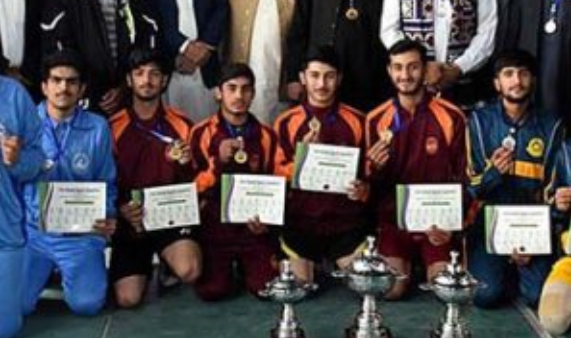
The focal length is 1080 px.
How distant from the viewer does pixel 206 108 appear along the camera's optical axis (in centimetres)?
563

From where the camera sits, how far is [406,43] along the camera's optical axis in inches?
189

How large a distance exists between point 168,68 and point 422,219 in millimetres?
1387

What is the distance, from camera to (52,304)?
15.8 feet

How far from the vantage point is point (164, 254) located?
4978 mm

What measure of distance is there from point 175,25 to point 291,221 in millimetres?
1171

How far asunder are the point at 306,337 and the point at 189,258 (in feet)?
2.72

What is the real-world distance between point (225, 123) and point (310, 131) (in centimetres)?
40

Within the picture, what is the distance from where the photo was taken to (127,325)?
4.52 metres

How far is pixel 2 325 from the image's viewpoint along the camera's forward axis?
431 cm

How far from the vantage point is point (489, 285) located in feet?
15.6

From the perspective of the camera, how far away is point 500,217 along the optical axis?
178 inches

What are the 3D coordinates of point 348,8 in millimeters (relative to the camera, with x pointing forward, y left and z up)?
(5221, -310, 785)

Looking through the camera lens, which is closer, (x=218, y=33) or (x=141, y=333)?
(x=141, y=333)

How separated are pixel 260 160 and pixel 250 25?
2.84ft

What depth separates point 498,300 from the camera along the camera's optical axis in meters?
4.79

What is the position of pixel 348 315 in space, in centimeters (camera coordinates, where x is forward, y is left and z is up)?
(464, -27, -62)

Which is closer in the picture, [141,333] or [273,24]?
[141,333]

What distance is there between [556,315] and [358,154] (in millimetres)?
1093

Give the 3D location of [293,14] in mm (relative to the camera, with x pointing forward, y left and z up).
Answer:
(5362, -39, 776)
